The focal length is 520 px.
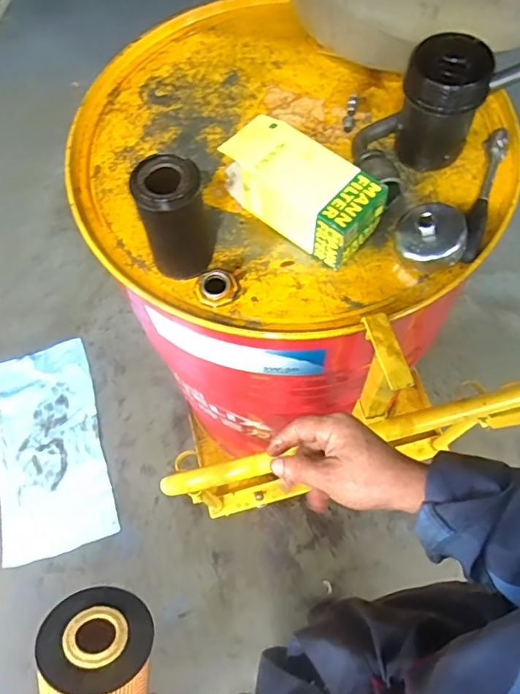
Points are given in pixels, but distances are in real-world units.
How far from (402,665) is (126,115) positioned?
70.0cm

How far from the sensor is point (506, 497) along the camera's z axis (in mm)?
395

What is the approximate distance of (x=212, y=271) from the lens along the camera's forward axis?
59.2 centimetres

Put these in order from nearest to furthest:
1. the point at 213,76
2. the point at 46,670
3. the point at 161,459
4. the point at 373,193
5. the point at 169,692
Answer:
1. the point at 46,670
2. the point at 373,193
3. the point at 213,76
4. the point at 169,692
5. the point at 161,459

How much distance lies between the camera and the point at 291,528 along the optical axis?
134.1cm

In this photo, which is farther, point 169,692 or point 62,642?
point 169,692

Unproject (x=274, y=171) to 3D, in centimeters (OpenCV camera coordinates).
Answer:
(1.6, -19.1, 56.4)

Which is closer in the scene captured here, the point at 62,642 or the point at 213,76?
the point at 62,642

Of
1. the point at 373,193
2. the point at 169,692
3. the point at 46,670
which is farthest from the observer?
the point at 169,692

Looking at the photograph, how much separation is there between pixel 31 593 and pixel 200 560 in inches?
17.23

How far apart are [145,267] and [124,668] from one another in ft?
1.361

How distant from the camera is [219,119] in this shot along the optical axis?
70.5 cm

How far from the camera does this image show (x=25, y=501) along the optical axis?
1419 millimetres

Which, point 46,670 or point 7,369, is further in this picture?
point 7,369

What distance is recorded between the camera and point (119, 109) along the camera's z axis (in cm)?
71.4

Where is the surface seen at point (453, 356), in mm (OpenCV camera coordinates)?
(568, 29, 1526)

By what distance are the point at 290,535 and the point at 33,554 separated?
2.223 ft

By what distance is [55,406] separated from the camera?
1527mm

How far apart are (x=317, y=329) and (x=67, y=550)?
3.642 ft

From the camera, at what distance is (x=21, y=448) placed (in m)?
1.480

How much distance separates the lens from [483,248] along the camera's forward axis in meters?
0.591

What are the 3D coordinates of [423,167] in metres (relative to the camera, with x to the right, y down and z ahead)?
(0.196, -0.214, 0.620)

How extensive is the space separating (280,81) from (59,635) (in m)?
0.697
